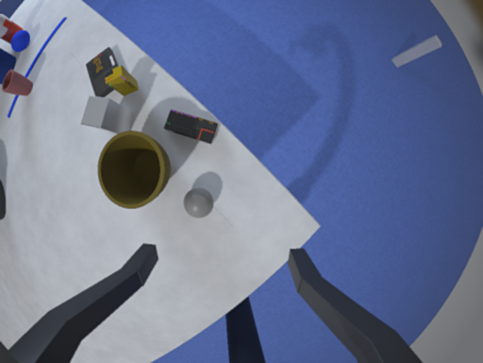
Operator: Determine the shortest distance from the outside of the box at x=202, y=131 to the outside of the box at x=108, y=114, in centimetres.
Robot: 5.8
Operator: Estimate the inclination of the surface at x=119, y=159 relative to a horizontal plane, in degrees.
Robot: 80
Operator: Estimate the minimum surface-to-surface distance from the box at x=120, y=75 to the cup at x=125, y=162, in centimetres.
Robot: 8.1
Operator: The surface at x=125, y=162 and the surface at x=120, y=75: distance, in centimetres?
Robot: 11.5
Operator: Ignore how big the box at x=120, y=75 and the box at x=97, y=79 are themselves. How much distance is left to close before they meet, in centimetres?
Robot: 0.6
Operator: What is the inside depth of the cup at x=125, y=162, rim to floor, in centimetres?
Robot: 7.1
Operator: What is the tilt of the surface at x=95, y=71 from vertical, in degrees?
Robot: 90
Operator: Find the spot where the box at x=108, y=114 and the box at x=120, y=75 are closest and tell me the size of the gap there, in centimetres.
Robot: 2.3
